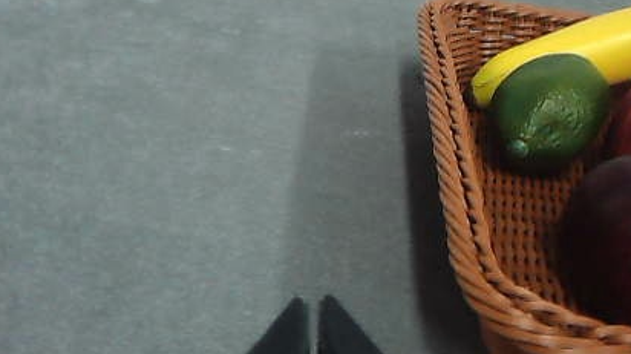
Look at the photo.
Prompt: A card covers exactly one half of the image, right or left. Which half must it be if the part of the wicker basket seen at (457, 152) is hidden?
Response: Right.

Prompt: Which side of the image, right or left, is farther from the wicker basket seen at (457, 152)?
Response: Left.

